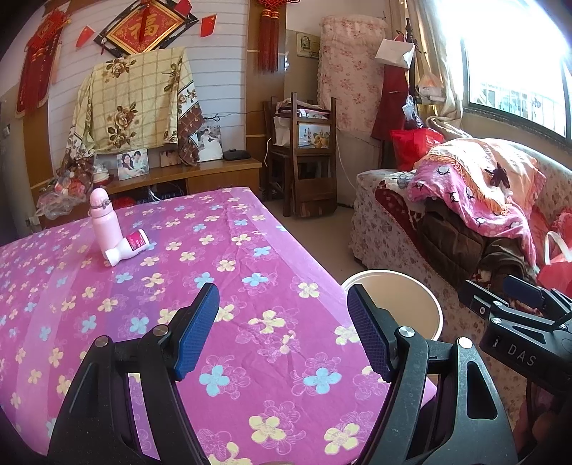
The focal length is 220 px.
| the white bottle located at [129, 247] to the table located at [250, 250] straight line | 27.7 centimetres |
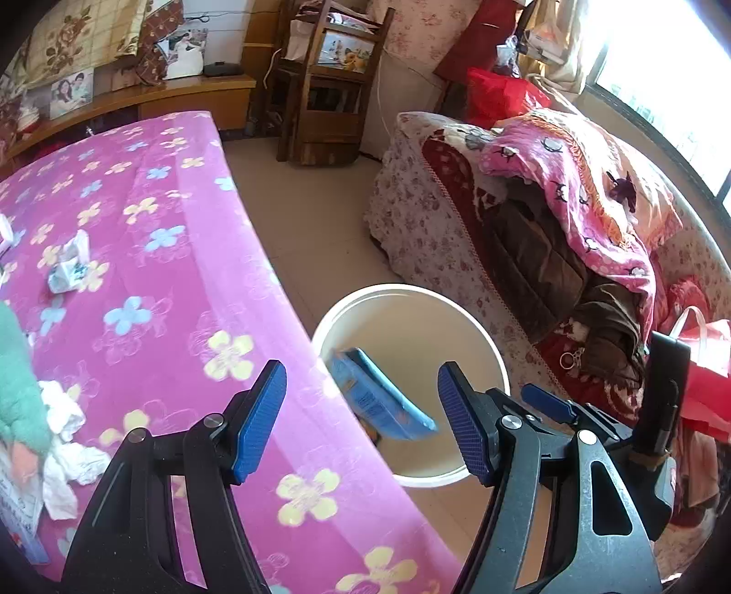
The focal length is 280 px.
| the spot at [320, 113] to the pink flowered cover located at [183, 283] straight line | 117.7 centimetres |
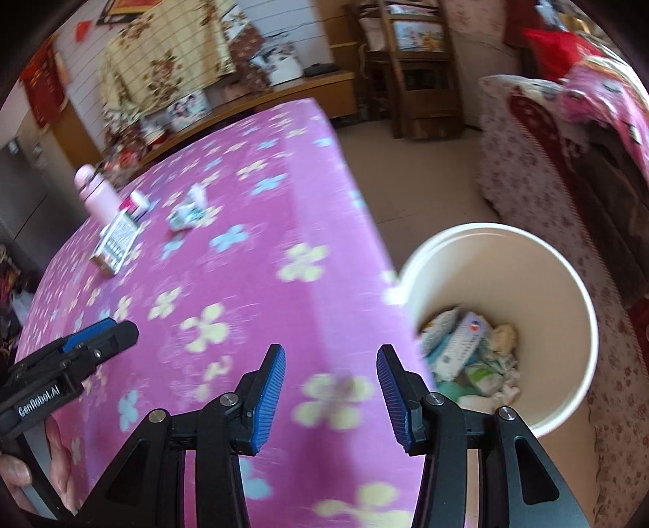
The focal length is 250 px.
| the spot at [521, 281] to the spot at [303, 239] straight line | 31.8 centimetres |
